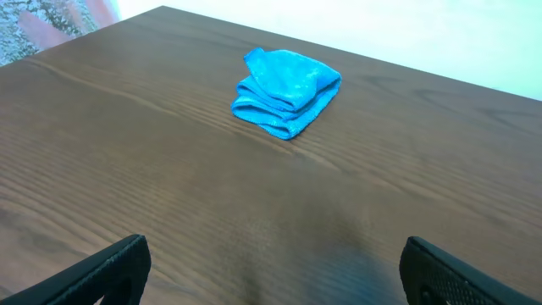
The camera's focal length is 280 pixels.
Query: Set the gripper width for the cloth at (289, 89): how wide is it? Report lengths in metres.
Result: 0.112m
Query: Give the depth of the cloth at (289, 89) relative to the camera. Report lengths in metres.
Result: 0.364m
